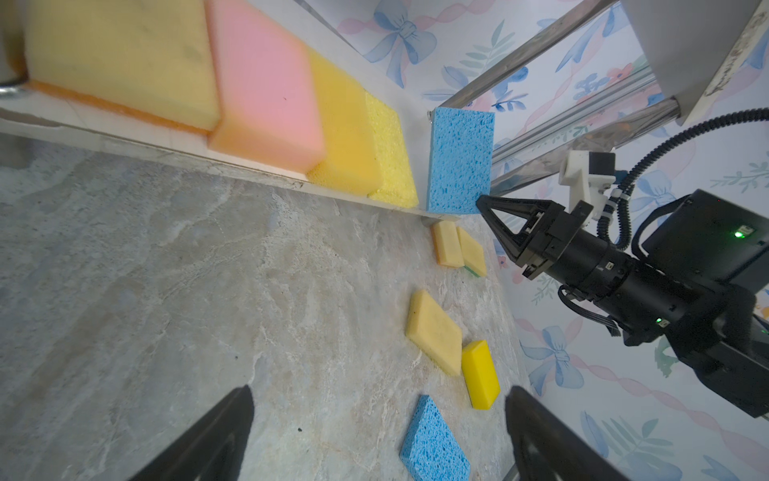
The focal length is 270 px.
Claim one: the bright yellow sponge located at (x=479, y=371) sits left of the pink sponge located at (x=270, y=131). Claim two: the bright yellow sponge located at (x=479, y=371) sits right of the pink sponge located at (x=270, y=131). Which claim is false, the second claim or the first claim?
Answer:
the first claim
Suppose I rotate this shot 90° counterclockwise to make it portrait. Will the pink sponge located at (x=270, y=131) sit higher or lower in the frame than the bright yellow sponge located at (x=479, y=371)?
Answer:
lower
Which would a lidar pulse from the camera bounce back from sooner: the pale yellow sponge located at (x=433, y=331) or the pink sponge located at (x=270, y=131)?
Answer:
the pink sponge
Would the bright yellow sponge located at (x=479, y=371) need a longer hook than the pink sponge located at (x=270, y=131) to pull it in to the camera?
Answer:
yes
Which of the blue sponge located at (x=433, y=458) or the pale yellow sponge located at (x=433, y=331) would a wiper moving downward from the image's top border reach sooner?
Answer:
the pale yellow sponge
